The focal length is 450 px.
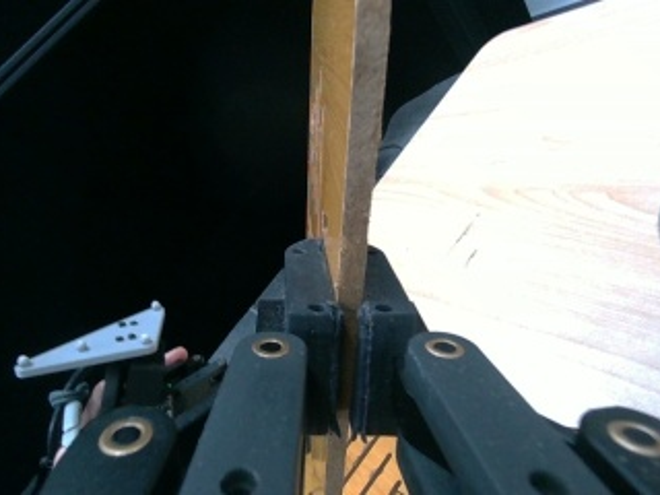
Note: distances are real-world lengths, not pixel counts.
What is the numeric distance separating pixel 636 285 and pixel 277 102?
1.17 m

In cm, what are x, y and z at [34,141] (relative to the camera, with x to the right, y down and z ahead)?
(-65.1, -23.4, 92.7)

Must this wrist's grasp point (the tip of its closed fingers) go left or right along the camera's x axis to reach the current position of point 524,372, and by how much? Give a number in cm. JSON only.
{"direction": "right", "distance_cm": 10.3}

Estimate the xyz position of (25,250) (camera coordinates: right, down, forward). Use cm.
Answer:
(-68.2, 0.7, 94.4)

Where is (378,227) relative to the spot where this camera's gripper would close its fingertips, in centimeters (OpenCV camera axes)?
(4.5, -2.5, 31.1)

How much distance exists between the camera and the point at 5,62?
34.48 inches

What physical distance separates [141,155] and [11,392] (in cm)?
63.4

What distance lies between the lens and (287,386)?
0.06 m

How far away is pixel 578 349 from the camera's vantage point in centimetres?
23.6

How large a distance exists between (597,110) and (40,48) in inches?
41.13

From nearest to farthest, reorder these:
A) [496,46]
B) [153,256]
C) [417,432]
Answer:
[417,432] < [496,46] < [153,256]

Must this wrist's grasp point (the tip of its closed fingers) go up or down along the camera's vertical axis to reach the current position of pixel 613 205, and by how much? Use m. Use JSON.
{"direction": "up", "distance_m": 0.032}

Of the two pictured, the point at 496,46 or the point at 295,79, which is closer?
the point at 496,46

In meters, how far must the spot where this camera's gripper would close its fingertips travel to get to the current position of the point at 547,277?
0.21

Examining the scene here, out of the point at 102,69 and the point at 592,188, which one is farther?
the point at 102,69

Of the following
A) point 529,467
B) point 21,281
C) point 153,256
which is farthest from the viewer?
point 153,256

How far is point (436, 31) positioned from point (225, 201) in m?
0.85

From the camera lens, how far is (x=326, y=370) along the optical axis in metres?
0.08

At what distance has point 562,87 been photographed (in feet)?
1.27

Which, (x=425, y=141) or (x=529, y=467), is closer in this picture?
(x=529, y=467)

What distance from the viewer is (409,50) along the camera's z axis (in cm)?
146.8

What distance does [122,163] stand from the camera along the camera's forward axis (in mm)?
1049

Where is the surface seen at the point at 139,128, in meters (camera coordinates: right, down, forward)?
(-0.469, -0.292, 1.063)

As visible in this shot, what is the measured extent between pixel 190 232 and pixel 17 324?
1.497ft

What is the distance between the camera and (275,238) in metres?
1.32

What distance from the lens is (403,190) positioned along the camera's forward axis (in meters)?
0.44

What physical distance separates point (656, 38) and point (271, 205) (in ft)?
3.41
